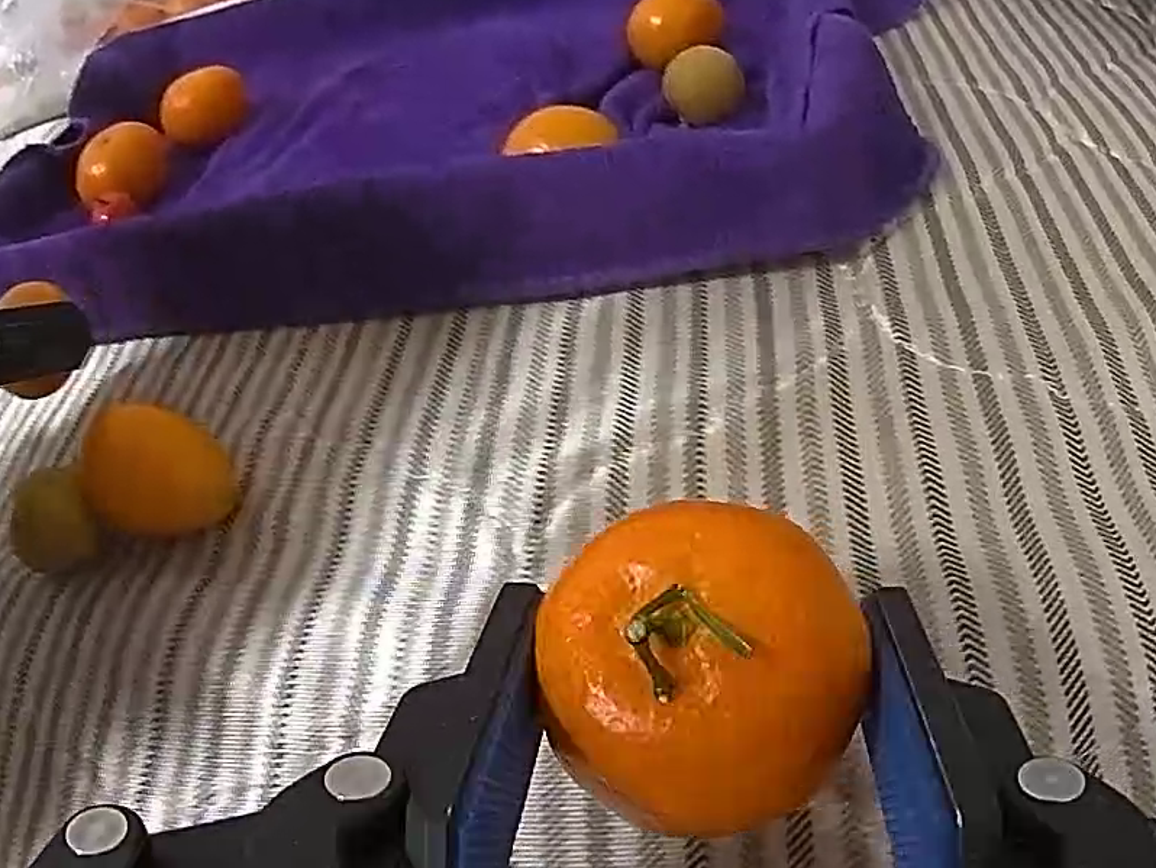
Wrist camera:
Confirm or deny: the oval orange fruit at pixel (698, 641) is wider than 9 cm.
no
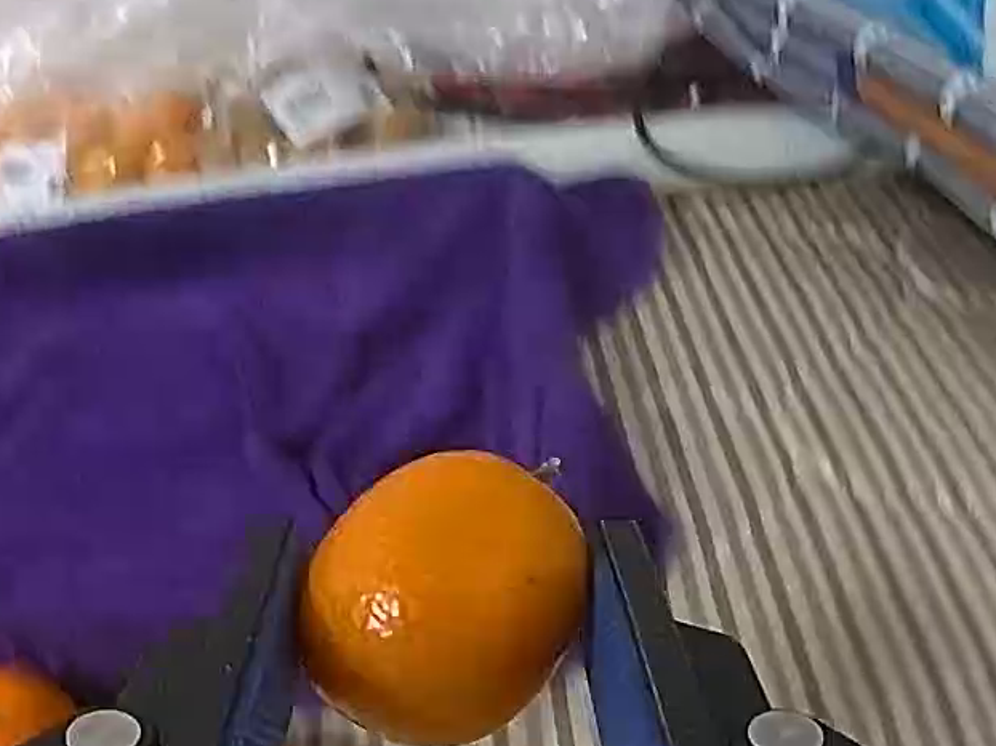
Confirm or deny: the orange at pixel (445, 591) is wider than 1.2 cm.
yes
